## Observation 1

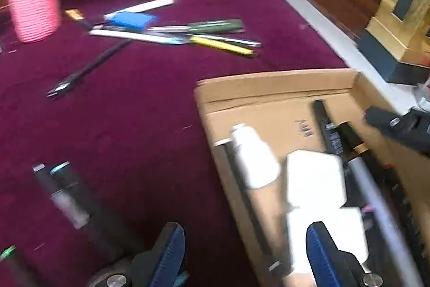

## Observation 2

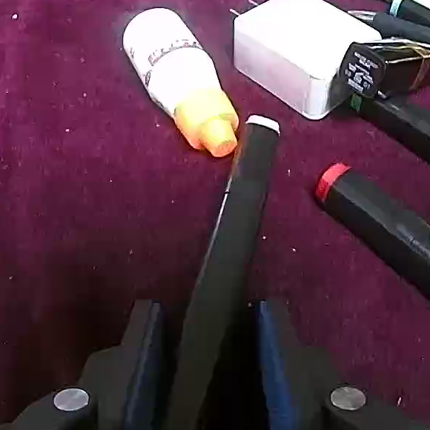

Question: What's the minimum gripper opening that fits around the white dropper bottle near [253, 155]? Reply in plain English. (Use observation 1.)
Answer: Around 1.2 inches, I'd say.

